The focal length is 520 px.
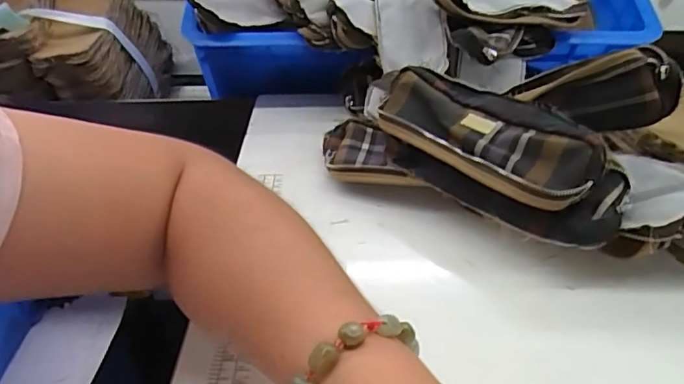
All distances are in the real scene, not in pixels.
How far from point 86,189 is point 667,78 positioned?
0.392 m

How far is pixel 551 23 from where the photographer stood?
1.719 ft

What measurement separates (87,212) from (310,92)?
37.3 centimetres

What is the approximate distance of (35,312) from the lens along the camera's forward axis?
0.728m

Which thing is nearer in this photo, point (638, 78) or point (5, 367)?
point (638, 78)

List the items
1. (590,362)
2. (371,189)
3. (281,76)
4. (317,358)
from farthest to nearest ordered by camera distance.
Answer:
(281,76) → (371,189) → (590,362) → (317,358)

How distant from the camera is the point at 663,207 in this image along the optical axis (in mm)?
356

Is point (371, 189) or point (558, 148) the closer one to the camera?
point (558, 148)

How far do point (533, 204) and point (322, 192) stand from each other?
0.595 feet

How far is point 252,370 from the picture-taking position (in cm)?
30.9

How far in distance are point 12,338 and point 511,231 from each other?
26.37 inches

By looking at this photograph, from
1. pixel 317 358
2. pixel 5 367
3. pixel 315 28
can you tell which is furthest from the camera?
pixel 5 367

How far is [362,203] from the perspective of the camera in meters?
0.441

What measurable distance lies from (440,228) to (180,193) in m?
0.208

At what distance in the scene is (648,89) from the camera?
1.230 ft

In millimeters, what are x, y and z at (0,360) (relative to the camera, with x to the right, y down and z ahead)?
(-450, 223, 684)

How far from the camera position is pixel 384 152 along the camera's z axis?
0.444 m

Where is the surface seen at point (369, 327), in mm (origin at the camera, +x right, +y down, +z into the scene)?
(12, 58, 221)

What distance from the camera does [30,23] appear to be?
1.909ft

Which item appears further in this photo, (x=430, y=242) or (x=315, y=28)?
(x=315, y=28)

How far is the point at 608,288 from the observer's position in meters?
0.360

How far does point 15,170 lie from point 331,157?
27.5 centimetres

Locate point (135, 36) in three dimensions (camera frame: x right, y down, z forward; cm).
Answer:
(-27.3, -20.6, 68.7)
